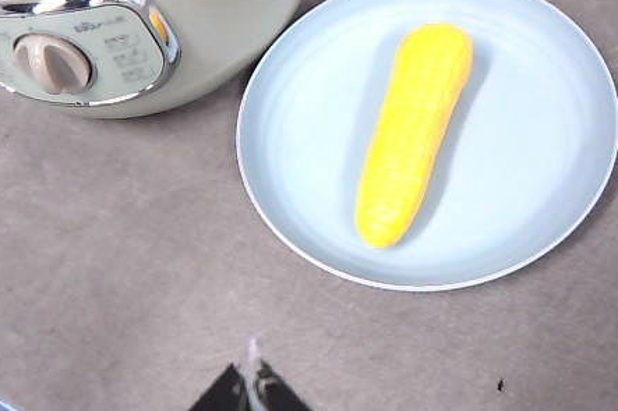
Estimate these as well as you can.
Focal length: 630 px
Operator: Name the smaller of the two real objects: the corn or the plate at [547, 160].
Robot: the corn
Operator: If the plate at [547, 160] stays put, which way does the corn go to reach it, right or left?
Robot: right
